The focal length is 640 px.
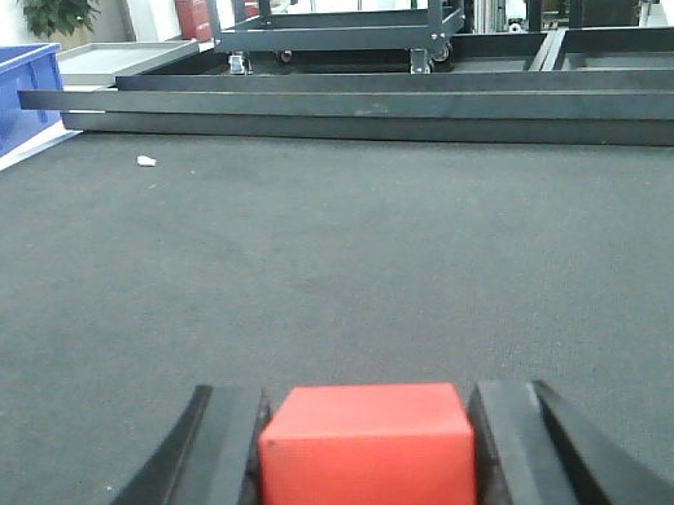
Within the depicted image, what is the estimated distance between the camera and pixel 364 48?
65.13 inches

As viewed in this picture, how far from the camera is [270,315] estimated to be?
631 mm

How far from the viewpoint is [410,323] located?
593mm

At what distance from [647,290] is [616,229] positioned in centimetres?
12.6

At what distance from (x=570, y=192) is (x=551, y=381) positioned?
1.204 feet

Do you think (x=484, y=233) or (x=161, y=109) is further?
(x=161, y=109)

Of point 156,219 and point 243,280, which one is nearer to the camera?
point 243,280

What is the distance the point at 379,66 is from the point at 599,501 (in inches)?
72.74

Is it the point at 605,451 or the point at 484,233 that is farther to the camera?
the point at 484,233

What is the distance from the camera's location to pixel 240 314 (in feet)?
2.098

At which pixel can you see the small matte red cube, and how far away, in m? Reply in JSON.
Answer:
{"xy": [368, 482], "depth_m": 0.097}

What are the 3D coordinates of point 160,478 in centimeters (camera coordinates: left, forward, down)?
(2.5, 9.1, 3.2)

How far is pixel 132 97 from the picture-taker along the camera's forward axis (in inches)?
46.59

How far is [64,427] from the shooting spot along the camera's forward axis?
0.519 m

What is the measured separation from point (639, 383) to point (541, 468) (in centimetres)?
45.3

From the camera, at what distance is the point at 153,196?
3.084 ft

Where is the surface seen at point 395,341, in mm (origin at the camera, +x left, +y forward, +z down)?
(-53, 570, 80)

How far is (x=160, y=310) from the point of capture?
66.3cm
